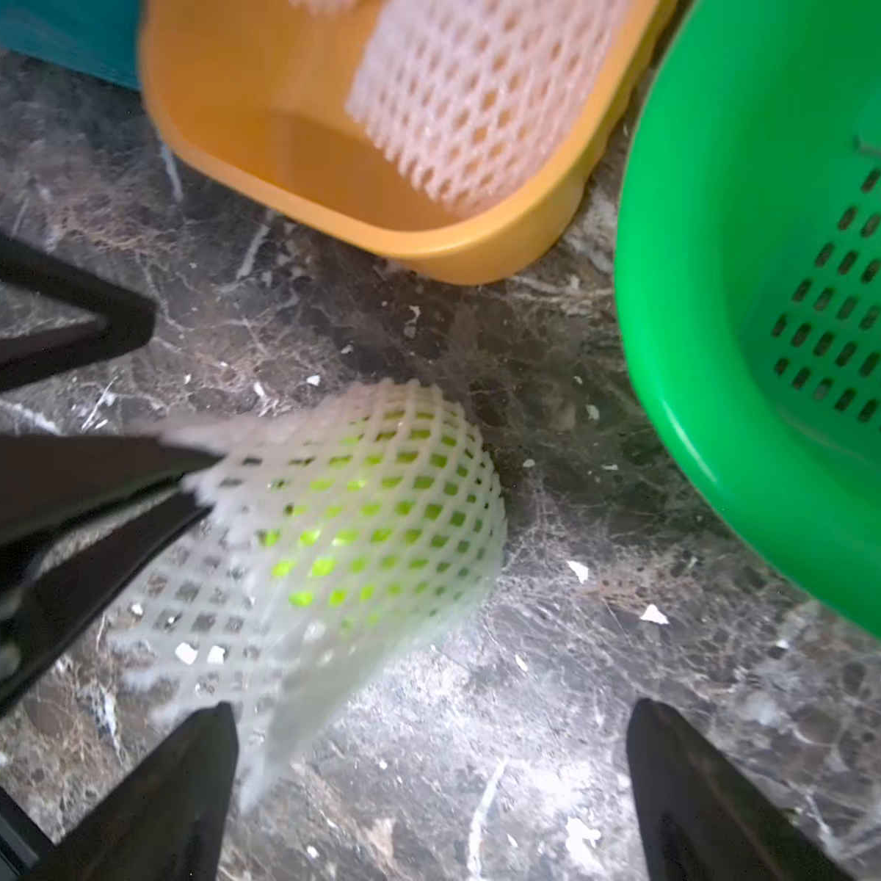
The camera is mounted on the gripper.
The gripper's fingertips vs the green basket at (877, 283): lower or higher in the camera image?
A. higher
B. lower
B.
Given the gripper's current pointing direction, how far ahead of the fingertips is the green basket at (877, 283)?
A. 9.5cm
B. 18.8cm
A.
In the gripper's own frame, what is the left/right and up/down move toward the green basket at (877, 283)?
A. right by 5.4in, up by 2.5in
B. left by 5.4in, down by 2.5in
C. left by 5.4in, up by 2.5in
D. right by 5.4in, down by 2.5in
A.
